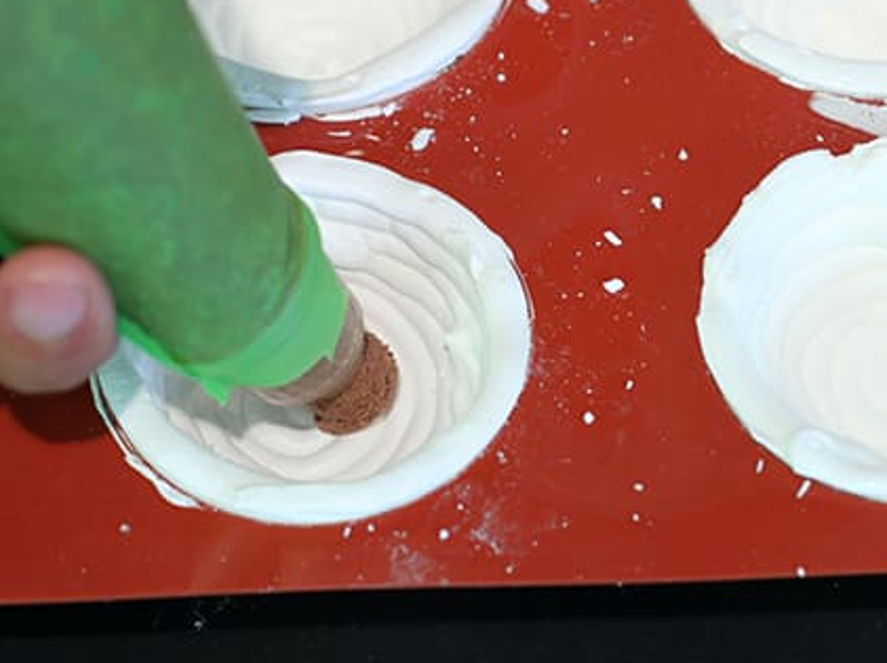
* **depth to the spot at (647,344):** 31.4 centimetres
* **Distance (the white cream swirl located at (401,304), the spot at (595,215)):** 4.1 centimetres
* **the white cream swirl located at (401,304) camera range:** 34.5 centimetres
